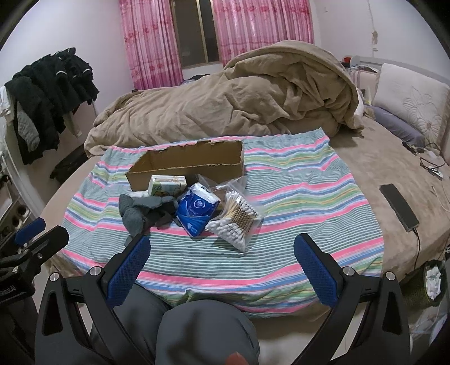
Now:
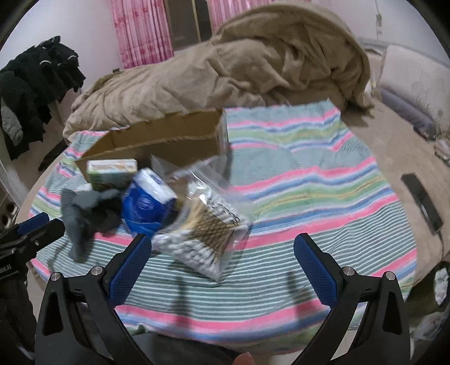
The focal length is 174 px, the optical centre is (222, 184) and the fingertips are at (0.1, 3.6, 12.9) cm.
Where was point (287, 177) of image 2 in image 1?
[285, 190]
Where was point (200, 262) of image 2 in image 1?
[235, 237]
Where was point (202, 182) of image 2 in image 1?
[235, 191]
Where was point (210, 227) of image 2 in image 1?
[241, 217]
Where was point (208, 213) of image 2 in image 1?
[240, 209]
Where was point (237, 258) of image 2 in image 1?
[254, 239]
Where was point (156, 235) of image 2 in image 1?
[210, 222]
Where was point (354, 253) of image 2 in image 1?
[330, 238]
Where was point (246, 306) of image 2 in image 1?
[261, 268]
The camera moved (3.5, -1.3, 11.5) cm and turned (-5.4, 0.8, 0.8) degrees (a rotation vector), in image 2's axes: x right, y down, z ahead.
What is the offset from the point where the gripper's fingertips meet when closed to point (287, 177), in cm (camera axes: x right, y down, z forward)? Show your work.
Same point in image 1: (285, 190)
Lens distortion: small
With the camera's turn undone = (285, 190) rotated by (5.4, -0.8, -0.8) degrees = (282, 173)
Parallax in x = 282 - 287 = -5 px, too small to triangulate
Depth by eye: about 22.0 cm
Right of the camera: about 8.7 cm
Down from the camera: about -0.9 cm
Offset = (right, down, depth) - fingertips = (8.7, -0.9, 22.0) - (0.1, 3.6, 12.9) = (8.6, -4.5, 9.1) cm
Between the fingers? no
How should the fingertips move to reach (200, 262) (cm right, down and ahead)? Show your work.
Same point in image 1: (235, 237)
Lens distortion: small
With the camera's turn undone = (235, 237) rotated by (5.4, -0.8, -0.8) degrees = (233, 219)
Parallax in y = 219 - 262 = -43 px
Pixels from centre = 219 - 184 = 35 px
Depth = (focal length * move down - pixels from centre * move ahead) / parallax = (174 * (-1.3) - 35 * 11.5) / (-43) = (-226.2 - 402.5) / (-43) = -628.7 / (-43) = 14.6 cm
Right of the camera: about -2.0 cm
Down from the camera: about 7.2 cm
Offset = (right, down, depth) - fingertips = (-2.0, 7.2, 14.6) - (0.1, 3.6, 12.9) = (-2.1, 3.6, 1.7) cm
Between the fingers? no
